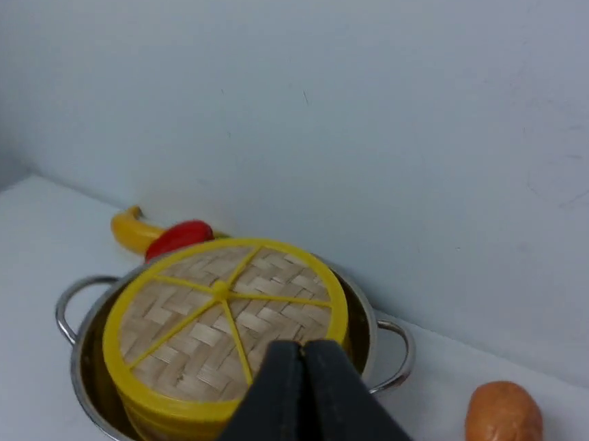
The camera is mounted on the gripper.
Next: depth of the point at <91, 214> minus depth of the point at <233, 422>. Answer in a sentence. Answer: Relative to the camera, the point at <91, 214> is deeper than the point at <233, 422> by 77.1 centimeters.
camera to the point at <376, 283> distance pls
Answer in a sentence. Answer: From the lens, the point at <376, 283> is about 68.2 centimeters away.
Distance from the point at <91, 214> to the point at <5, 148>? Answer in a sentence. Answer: The point at <91, 214> lies at a distance from the point at <5, 148> of about 25.7 centimeters.
